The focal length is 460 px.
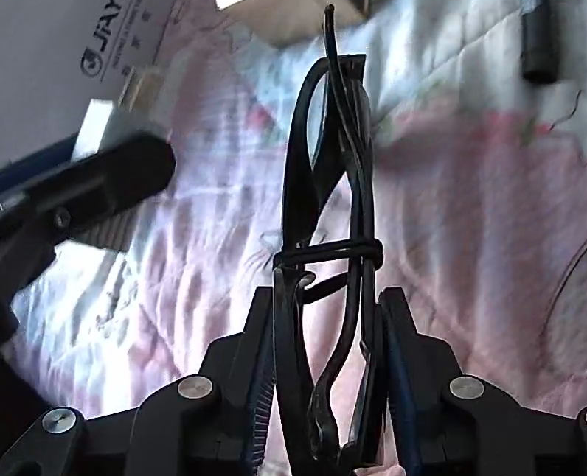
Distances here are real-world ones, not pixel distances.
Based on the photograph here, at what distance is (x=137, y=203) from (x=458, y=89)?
4.54 inches

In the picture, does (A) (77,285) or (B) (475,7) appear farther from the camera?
(A) (77,285)

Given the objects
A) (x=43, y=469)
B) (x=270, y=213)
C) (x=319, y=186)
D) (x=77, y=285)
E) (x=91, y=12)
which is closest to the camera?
(x=43, y=469)

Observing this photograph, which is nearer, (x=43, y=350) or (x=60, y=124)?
(x=60, y=124)

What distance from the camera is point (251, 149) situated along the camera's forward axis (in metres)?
0.207

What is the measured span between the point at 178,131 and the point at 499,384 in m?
0.202

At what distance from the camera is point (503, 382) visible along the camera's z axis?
12.7cm

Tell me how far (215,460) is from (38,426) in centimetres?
3.3

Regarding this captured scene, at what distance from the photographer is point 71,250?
0.992 feet

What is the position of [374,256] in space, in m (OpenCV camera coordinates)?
(0.022, 0.005, 0.125)

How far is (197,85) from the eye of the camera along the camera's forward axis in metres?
0.242

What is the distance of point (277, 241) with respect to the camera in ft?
0.618

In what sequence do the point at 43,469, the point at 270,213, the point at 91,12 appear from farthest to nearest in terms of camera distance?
the point at 91,12, the point at 270,213, the point at 43,469

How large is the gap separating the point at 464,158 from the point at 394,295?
0.197ft

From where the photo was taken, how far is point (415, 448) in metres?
0.073

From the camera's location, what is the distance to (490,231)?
0.449ft

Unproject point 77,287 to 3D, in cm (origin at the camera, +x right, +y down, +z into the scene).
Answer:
(-14.6, 3.6, 28.2)

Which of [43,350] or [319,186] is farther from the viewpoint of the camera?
[43,350]

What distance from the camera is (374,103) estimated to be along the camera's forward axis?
17.0cm

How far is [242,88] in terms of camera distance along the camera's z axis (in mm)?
219

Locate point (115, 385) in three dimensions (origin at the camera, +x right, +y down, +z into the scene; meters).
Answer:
(-0.102, 0.086, 0.237)

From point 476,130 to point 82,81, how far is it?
222 millimetres
